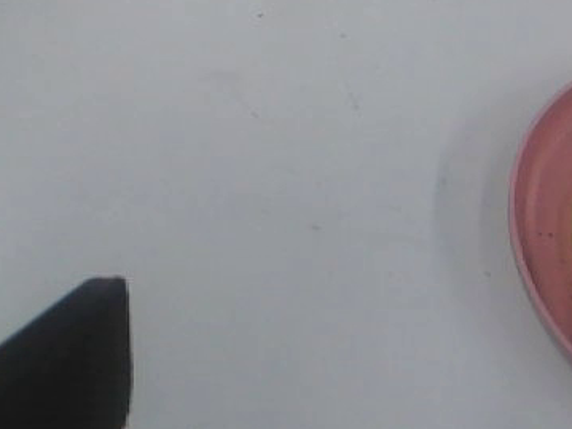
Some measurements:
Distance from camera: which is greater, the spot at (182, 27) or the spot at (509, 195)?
the spot at (182, 27)

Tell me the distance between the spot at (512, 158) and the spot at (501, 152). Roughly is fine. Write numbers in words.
seven millimetres

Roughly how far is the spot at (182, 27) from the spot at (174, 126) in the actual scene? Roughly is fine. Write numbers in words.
seventy-five millimetres

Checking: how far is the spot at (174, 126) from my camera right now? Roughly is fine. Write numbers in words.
four hundred sixty-seven millimetres

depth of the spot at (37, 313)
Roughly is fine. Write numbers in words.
four hundred twenty-two millimetres

